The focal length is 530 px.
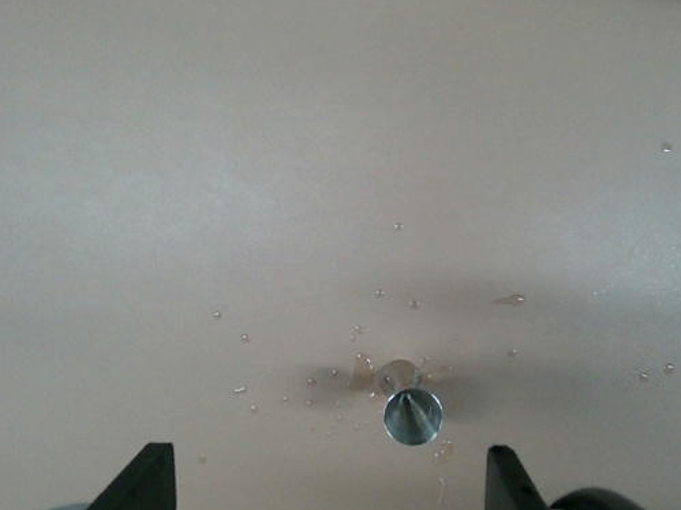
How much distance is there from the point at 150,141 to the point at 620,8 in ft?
1.587

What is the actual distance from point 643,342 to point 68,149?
2.001 ft

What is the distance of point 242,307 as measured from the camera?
533mm

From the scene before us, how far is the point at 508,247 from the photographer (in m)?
0.525

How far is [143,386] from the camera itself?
1.759ft

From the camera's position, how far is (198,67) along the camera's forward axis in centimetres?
52.9

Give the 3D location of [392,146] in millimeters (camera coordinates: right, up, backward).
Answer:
(52, 107, -527)

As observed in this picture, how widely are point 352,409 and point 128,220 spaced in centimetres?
29.3

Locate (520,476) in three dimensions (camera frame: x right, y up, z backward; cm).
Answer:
(4.5, -5.5, -12.7)

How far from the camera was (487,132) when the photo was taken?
52.4cm

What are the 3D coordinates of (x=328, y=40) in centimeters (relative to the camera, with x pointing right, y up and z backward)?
(-1.2, 21.0, -52.6)

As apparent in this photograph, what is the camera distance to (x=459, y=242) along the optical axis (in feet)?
1.728

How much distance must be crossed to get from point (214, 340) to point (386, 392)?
18.1 cm

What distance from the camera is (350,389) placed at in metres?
0.531

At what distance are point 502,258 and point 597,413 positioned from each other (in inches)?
7.48

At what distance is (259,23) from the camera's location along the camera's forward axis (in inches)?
20.75

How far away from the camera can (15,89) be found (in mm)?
534

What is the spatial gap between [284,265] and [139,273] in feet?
0.473
